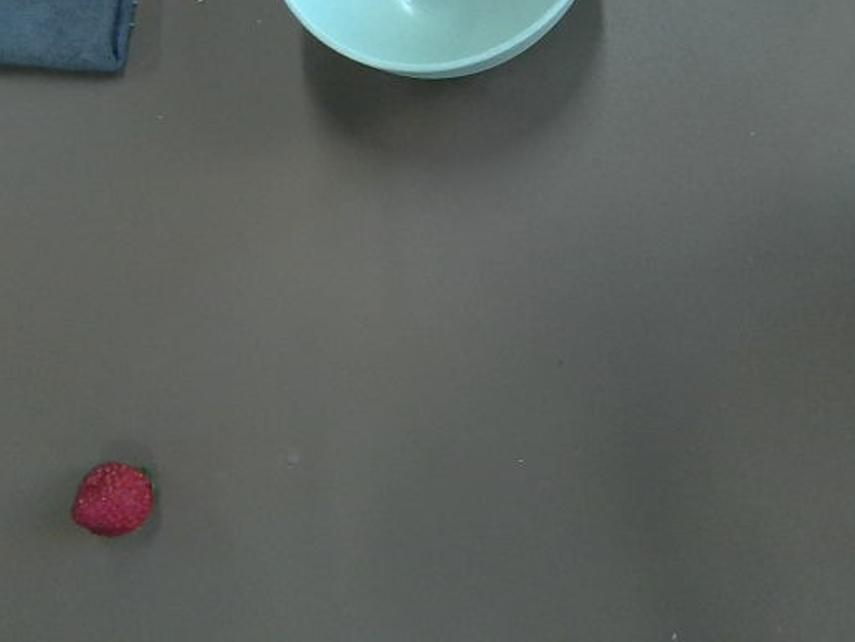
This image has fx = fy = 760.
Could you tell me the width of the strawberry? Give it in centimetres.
3.0 cm
